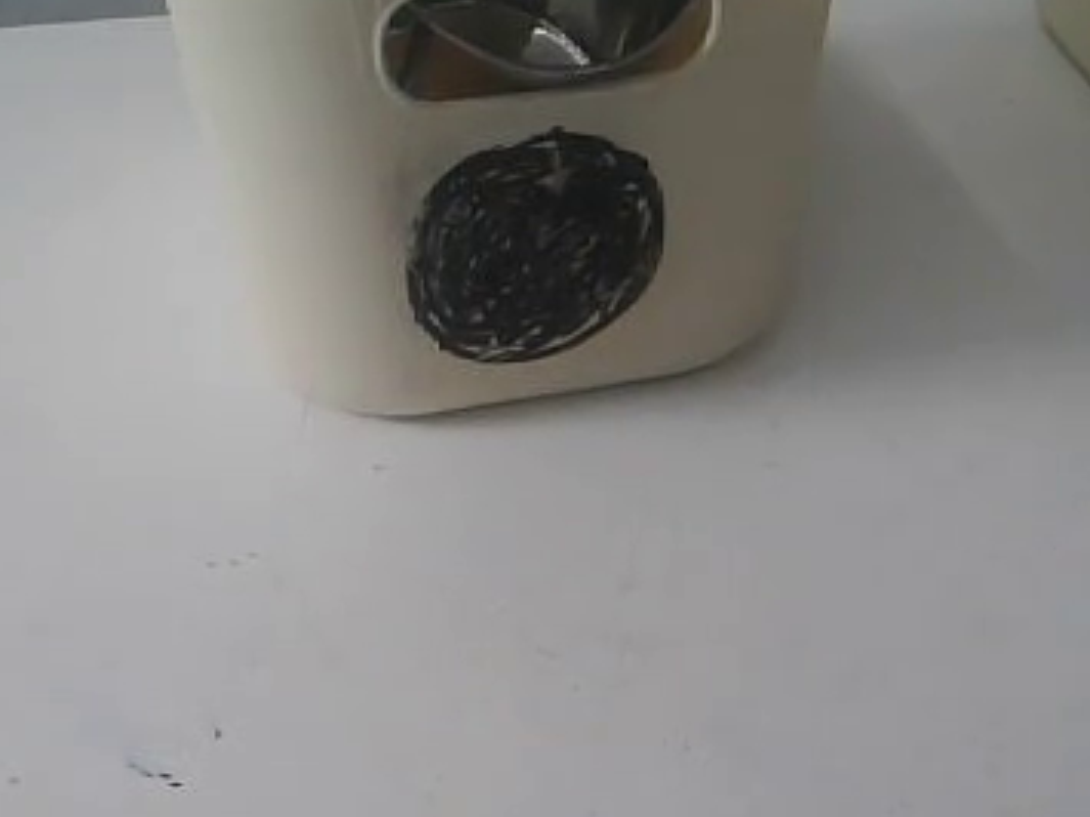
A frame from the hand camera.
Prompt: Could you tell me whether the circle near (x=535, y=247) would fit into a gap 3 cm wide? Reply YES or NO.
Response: NO

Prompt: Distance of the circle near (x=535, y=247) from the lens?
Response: 14.9 in

